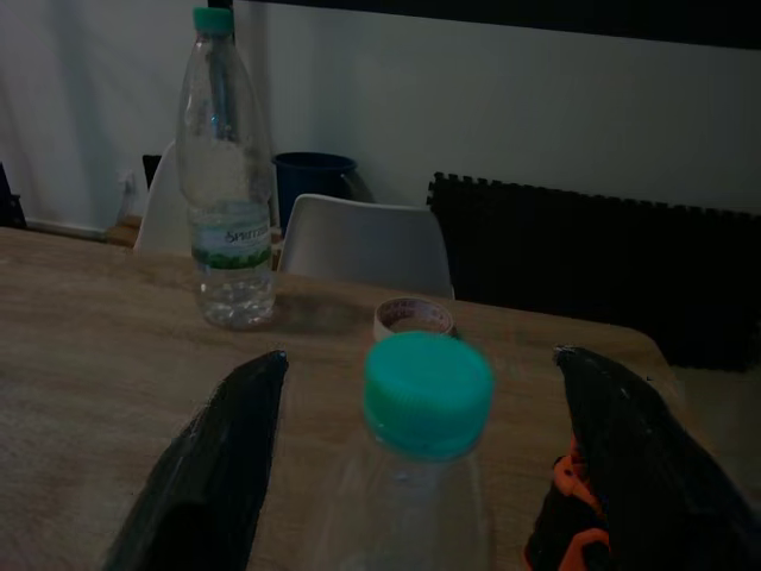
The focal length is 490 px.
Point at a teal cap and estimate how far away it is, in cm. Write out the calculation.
Pixel: (214, 20)
Edges: (194, 20), (233, 20)
Span in pixels = 233 - 194 = 39 px
Actual span ≈ 2.8 cm
Distance = focal length · actual span / span in pixels = 490 · 2.8 / 39 = 35.2 cm
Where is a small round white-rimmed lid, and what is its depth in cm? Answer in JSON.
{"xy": [414, 317], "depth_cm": 54.1}
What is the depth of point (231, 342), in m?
0.467
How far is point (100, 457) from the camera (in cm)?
32.9
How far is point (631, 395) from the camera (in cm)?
8.1
